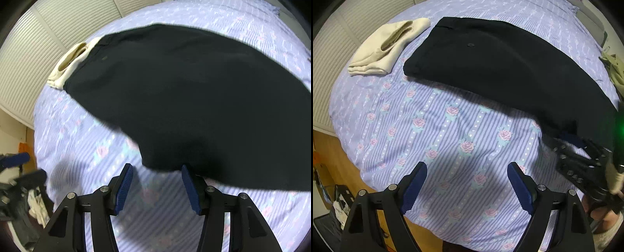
(1) Tell me the distance between the folded cream garment @ (x=389, y=46) and the purple floral striped sheet @ (x=429, y=126). Answer in m. Leave out the unit.
Solution: 0.283
(2) what is distance of the folded cream garment @ (x=389, y=46) to the camera
Answer in m. Leave out the unit.
Solution: 0.221
(3) Camera distance of the surface at (x=388, y=214)? Answer in m. Leave out the unit.
Solution: 0.045
(4) From the viewpoint of this shot, is the purple floral striped sheet @ (x=429, y=126) under 0.29 meters away? True or false?
Solution: True
(5) Could you estimate how far the surface at (x=456, y=186) is from the camera? Answer in m. Leave out the unit.
Solution: 0.186
(6) Any idea how far the surface at (x=472, y=145) is from the surface at (x=469, y=45)? Answer in m. Leave out the unit.
Solution: 0.207
